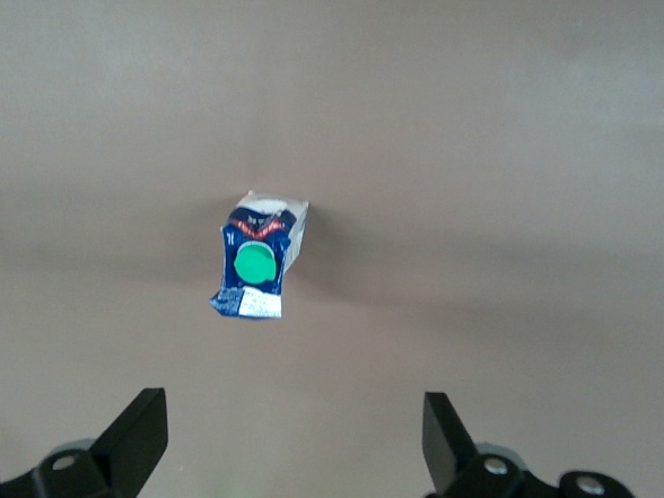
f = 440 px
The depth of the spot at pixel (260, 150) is 523 mm.
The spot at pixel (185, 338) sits 591 mm from the camera.
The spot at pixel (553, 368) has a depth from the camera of 588 mm.
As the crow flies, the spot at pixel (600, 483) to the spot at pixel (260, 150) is 482 mm.
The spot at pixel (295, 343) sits 589 mm from the camera.
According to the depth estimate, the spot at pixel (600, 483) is 96 mm from the camera.
